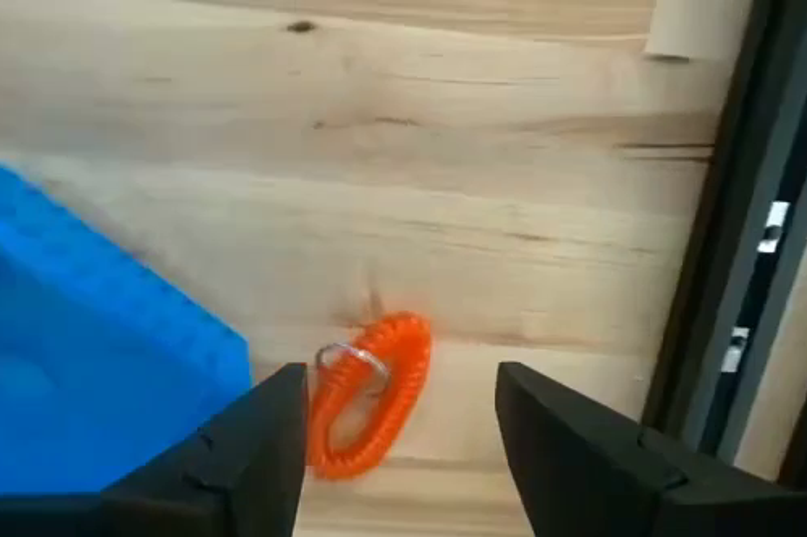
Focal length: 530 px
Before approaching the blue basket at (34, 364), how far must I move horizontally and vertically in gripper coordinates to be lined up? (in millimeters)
Go 111 millimetres left and 21 millimetres down.
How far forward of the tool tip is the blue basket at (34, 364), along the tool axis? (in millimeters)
Still 45 millimetres.
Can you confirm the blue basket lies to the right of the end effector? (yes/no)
no
